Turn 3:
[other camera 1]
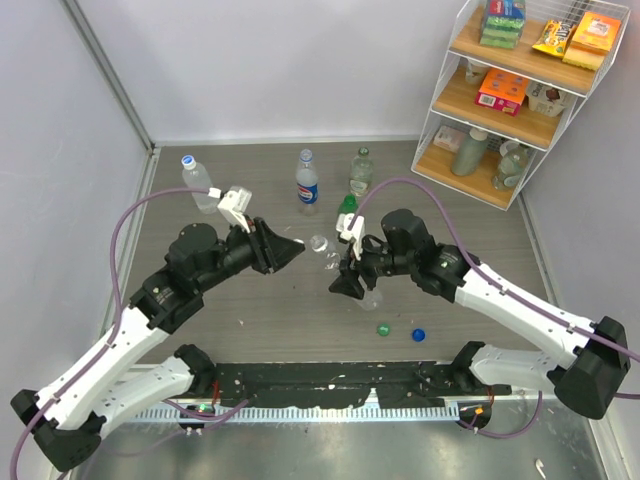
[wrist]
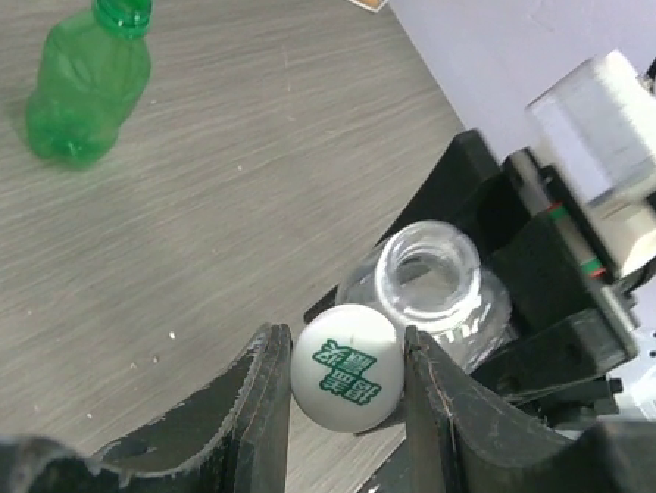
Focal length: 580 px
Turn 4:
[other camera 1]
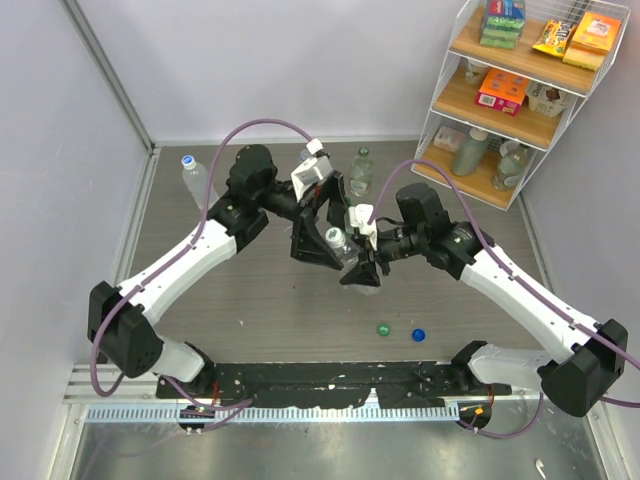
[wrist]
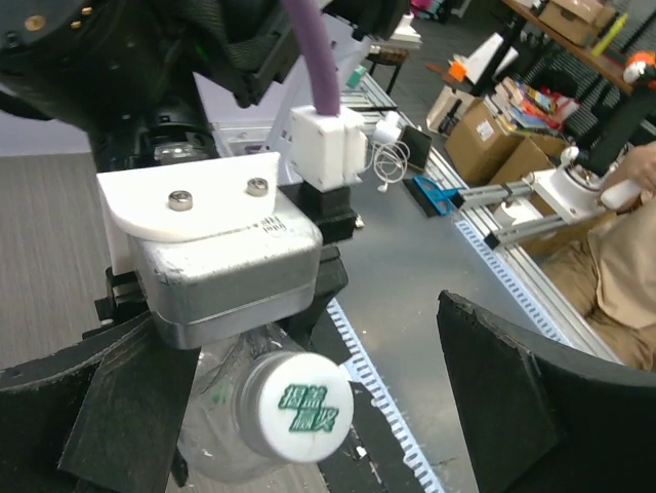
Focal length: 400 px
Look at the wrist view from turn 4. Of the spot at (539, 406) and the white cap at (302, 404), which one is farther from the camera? My answer is the white cap at (302, 404).
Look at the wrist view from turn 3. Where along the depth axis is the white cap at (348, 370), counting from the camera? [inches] About 5.1in from the camera.
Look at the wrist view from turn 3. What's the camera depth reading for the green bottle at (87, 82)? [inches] Approximately 14.2in.
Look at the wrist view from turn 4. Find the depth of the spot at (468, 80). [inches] Estimated at 130.1in.
